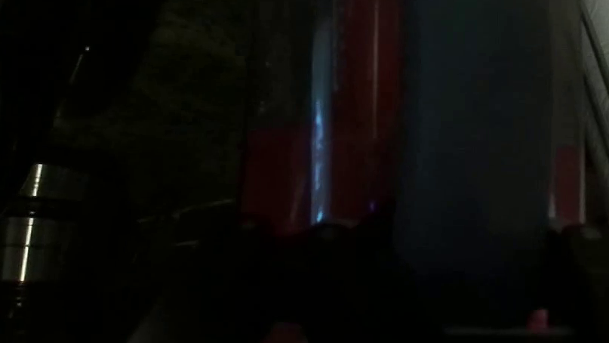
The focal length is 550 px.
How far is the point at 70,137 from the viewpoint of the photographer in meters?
0.59

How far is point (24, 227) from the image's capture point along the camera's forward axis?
58.6 centimetres

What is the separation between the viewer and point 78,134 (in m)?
0.58

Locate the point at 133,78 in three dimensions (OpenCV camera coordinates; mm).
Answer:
(-154, -84, 504)

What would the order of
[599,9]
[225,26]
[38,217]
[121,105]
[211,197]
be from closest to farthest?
[599,9]
[225,26]
[121,105]
[38,217]
[211,197]

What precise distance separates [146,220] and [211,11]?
1.344 ft

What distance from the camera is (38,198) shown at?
0.60 meters

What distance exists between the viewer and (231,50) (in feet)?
1.54

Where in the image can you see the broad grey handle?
(479,63)

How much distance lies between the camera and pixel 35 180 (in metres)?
0.60

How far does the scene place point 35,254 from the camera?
588mm

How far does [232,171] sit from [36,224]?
0.21 m

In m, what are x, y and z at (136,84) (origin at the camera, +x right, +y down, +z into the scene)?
(-0.155, -0.080, 0.513)

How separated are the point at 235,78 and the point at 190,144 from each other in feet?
0.42

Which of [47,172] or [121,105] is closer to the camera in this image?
[121,105]

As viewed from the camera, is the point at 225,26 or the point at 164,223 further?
the point at 164,223

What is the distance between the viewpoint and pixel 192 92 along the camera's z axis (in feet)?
1.71

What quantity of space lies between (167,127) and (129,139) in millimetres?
50
